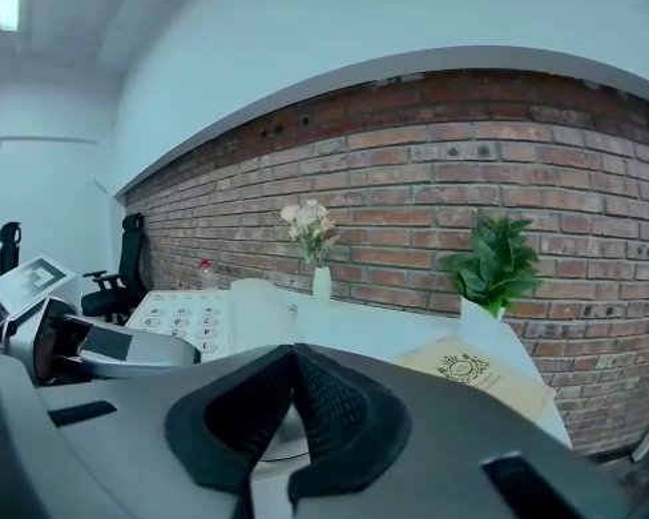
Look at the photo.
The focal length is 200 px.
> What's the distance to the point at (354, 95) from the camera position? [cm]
51.6
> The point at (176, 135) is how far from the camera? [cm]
72.9
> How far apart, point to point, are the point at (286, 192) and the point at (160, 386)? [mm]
694
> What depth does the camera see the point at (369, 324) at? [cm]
51.6
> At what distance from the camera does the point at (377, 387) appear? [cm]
7.3
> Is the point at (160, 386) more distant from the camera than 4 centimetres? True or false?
true
